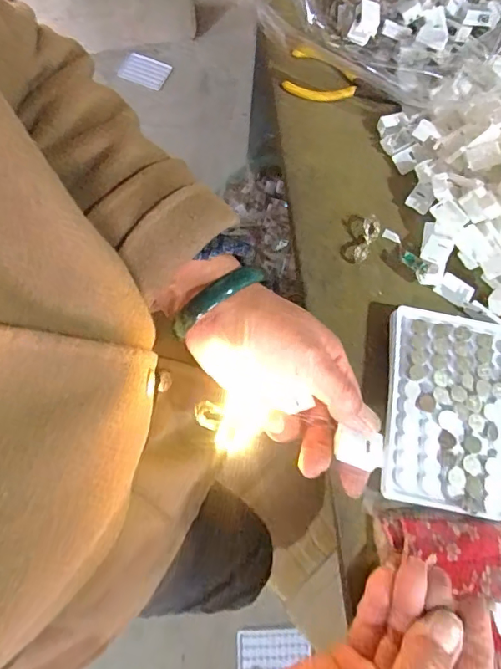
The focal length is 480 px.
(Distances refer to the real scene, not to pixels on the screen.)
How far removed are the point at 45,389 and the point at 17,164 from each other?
97 millimetres

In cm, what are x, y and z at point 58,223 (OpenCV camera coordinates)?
(-8.7, -5.3, 20.7)

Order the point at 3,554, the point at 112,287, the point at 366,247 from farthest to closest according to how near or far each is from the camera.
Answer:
the point at 366,247
the point at 112,287
the point at 3,554

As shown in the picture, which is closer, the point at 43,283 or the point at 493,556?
the point at 43,283

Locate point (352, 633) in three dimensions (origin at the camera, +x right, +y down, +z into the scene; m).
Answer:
(0.056, 0.155, 0.313)

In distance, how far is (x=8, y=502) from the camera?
0.650ft

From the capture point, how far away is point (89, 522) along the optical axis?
0.763ft

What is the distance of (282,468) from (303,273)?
1.700 feet

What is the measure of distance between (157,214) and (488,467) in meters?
0.276

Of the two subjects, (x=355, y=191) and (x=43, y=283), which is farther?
(x=355, y=191)

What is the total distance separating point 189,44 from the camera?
3.891ft

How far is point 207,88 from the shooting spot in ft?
3.820

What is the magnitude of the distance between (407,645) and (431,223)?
274mm

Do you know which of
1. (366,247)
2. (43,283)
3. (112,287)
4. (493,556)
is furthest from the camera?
(366,247)

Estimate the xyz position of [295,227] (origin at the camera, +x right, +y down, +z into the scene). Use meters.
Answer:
(0.038, -0.098, 0.400)

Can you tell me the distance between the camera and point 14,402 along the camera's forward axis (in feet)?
0.671

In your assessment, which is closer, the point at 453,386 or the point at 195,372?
the point at 453,386

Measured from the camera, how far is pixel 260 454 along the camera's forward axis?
860mm

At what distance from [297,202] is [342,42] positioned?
16.5 cm

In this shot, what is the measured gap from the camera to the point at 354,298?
390mm

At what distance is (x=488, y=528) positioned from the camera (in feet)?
1.152

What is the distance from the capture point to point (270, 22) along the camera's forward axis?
1.216ft

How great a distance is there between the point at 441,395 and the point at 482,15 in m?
0.326
